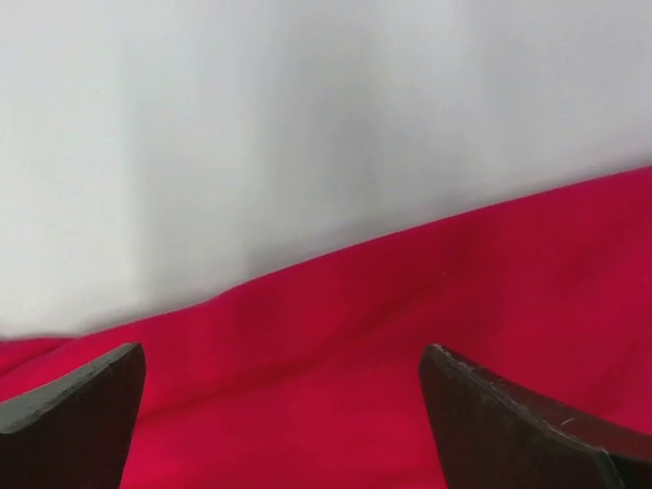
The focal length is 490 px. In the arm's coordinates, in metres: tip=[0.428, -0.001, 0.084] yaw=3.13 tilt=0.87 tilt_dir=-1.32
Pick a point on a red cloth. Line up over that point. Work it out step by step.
Red cloth: pixel (283, 474)
Going straight down, the gripper lands at: (324, 331)
Offset right in the picture ≈ -0.020 m
Offset up in the picture ≈ -0.067 m
Picture right, in the arm's axes = (cos(yaw), sin(yaw)) = (cos(3.13), sin(3.13)) = (-1.000, 0.012)
Picture up, in the arm's axes = (-sin(yaw), cos(yaw)) = (-0.012, -1.000)
Move = offset right × picture right + offset up × picture up = -0.020 × (-1.000, 0.012) + (-0.067) × (-0.012, -1.000) = (0.021, 0.067) m
New position = tip + move = (0.428, -0.001) + (0.021, 0.067) = (0.449, 0.066) m
Length of the move = √(0.021² + 0.067²) = 0.070 m
Lined up before the move (within 0.02 m)? 0.070 ≥ 0.02, so no
